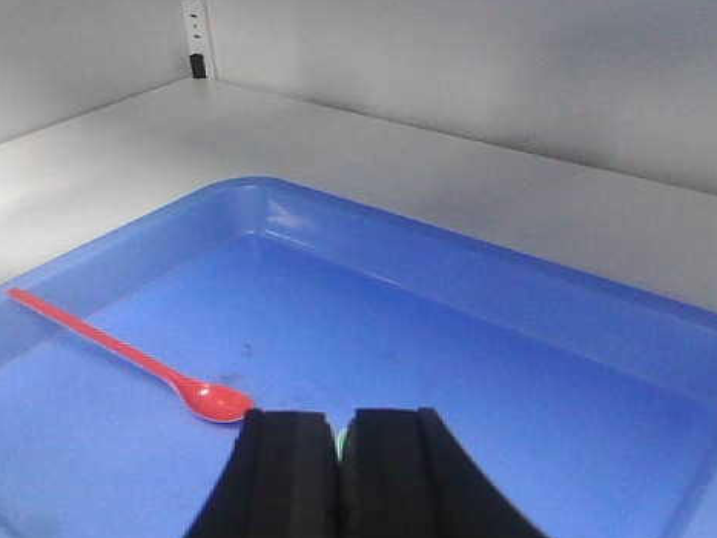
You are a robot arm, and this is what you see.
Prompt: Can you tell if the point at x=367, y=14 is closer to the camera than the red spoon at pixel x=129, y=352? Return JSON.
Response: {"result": false}

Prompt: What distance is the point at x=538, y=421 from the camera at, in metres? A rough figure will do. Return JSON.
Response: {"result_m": 0.31}

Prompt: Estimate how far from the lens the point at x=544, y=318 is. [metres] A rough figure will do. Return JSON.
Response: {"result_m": 0.36}

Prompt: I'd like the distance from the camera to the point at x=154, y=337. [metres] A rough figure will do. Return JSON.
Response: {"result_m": 0.38}

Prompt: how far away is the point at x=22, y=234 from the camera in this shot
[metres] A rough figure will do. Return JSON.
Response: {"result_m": 0.49}

